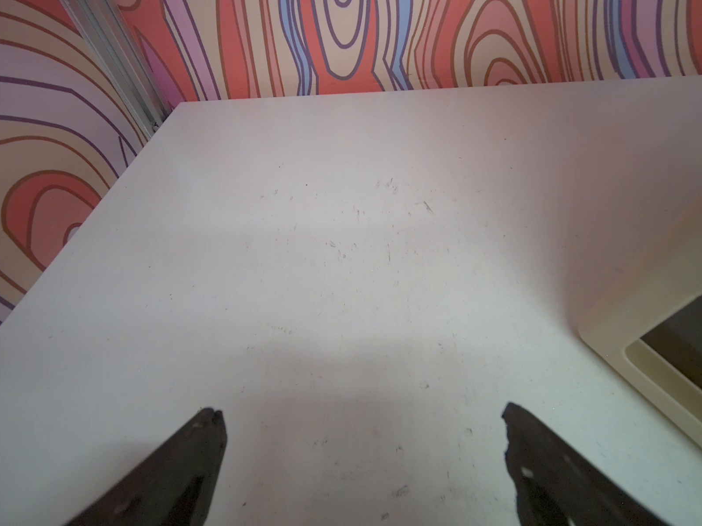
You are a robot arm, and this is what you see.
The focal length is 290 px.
Would you say the surface at (382,325) or the surface at (98,199) is farther from the camera? Tell me briefly.
The surface at (98,199), I'd say.
Which sits in front relative to the camera, the surface at (389,436) or the surface at (419,146)? Tell me briefly.
Looks like the surface at (389,436).
Estimate the camera's range to the surface at (259,431). A rough figure will do. Tell me briefly.
160 millimeters, roughly.
